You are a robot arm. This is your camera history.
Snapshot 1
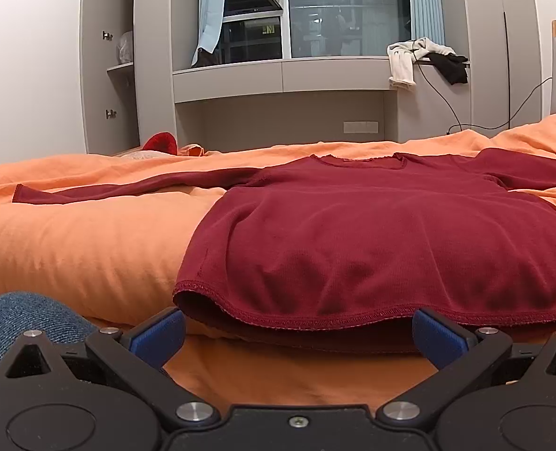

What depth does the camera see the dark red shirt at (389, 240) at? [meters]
0.273 metres
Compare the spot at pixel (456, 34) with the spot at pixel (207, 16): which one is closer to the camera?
The spot at pixel (456, 34)
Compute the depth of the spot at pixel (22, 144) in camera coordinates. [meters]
1.473 metres
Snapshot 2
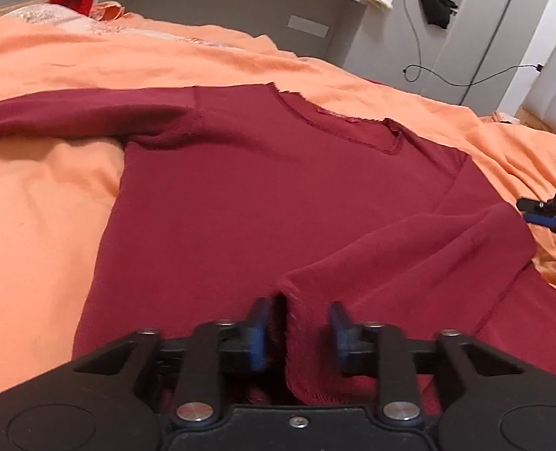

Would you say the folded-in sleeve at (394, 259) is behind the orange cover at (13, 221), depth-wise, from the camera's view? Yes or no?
Yes
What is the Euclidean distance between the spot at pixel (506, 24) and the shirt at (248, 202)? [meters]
2.145 metres
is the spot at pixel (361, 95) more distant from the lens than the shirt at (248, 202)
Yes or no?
Yes
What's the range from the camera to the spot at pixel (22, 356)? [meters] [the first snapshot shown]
0.074 metres
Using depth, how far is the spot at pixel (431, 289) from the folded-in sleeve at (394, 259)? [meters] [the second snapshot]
0.032 metres
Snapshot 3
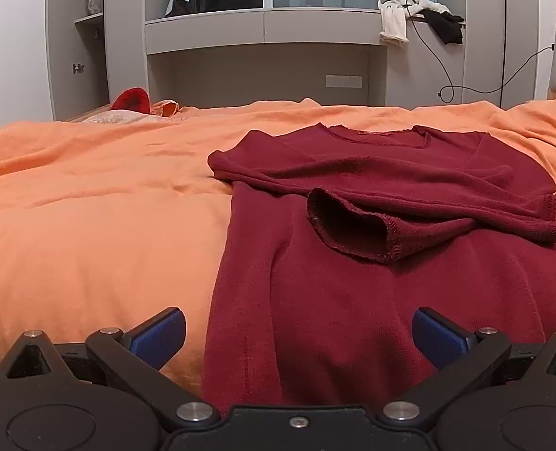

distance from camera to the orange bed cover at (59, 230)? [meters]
0.228 metres
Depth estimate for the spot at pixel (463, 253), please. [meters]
0.210 metres
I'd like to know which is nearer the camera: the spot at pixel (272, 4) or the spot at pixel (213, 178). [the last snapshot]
The spot at pixel (213, 178)
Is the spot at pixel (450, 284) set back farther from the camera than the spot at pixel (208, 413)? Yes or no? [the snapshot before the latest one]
Yes
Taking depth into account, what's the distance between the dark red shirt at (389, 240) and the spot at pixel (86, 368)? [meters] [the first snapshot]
0.239 metres
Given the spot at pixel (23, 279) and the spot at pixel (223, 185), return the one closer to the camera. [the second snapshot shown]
The spot at pixel (23, 279)
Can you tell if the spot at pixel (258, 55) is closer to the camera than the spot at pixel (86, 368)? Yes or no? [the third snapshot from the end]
No
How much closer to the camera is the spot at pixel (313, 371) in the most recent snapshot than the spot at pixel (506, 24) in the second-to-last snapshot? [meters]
1.313 metres
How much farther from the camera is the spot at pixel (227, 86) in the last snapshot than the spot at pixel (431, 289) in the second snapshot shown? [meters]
2.136 metres
